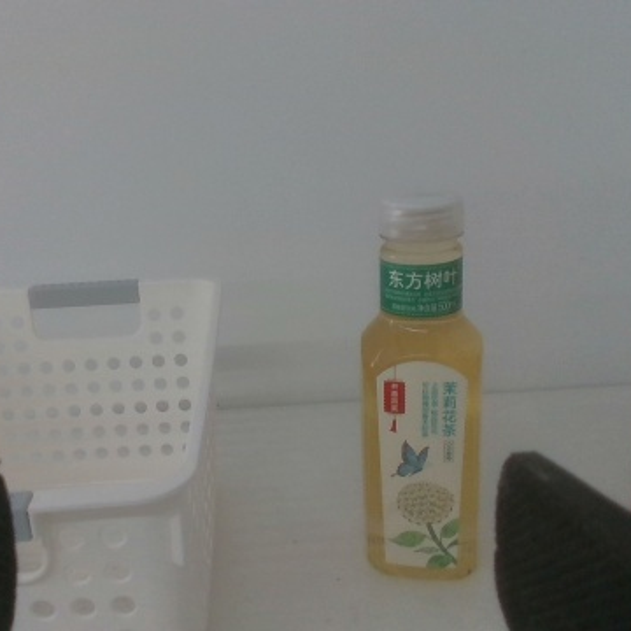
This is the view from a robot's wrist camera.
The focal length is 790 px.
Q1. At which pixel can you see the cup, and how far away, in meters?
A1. I don't see the cup anywhere in the frame.

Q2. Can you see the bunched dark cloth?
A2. No.

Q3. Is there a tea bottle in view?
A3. Yes.

